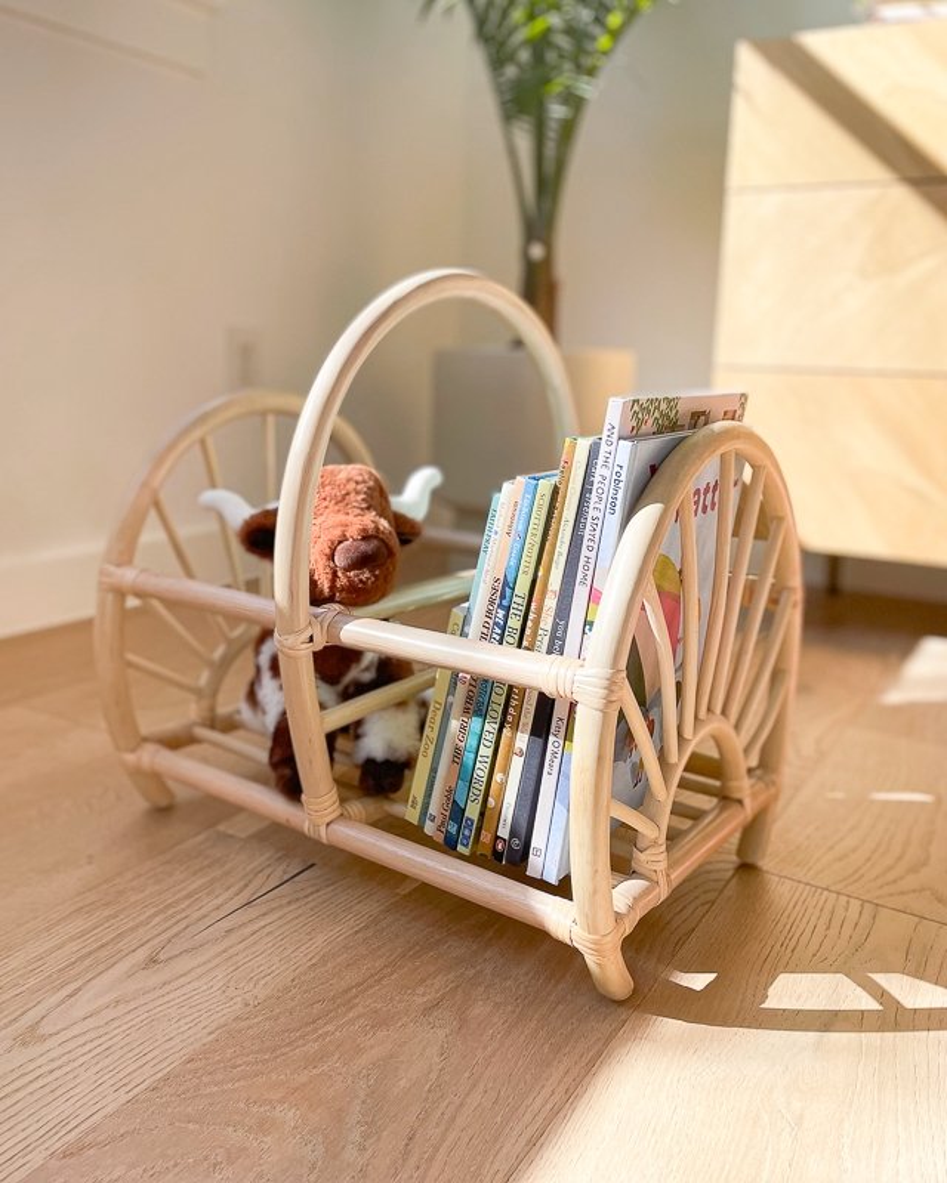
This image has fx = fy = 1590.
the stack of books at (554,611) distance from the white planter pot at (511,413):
991 mm.
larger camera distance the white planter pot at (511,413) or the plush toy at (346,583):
The white planter pot.
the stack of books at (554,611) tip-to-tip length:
304 mm.
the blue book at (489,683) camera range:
1006 mm.
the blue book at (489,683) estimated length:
241 mm.
